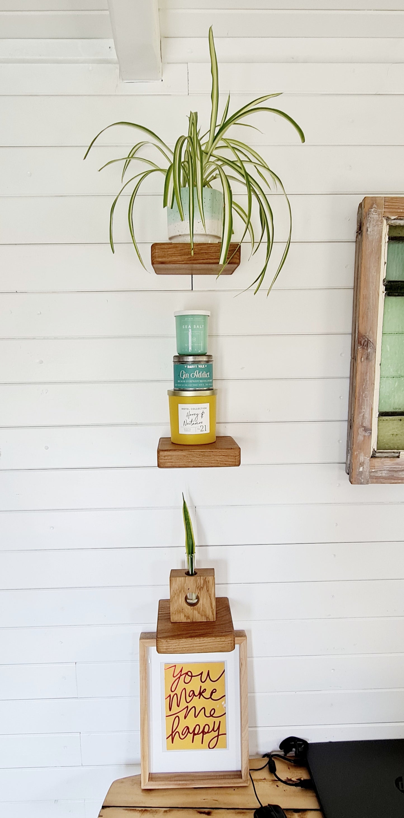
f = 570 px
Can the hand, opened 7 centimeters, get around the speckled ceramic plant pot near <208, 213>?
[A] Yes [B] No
B
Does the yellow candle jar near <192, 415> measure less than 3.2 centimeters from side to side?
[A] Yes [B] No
B
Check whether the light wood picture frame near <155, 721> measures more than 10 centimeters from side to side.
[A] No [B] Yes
B
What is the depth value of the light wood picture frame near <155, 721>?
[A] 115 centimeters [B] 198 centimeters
A
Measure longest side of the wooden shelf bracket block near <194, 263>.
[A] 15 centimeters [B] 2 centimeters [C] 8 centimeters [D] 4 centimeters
A
